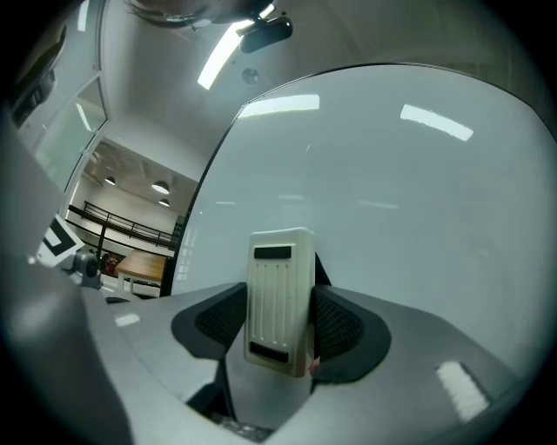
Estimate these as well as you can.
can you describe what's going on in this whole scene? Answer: a gripper with dark pads is holding an off-white ribbed block with a black strip near each end. behind it is a big glossy white surface reflecting the ceiling lights, and off to the left there's an indoor space with a railing and a wooden-topped table.
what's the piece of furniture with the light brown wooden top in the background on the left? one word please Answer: table
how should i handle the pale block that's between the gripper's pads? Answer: keep a steady, gentle grip on its two sides so it doesn't slip or twist.
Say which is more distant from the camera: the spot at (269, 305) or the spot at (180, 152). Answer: It's the spot at (180, 152).
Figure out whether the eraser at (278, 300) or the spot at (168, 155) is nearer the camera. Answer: The eraser at (278, 300), I think.
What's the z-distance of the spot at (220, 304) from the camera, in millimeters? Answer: The depth is 65 mm.
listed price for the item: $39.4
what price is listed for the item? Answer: the listed price is $39.4.
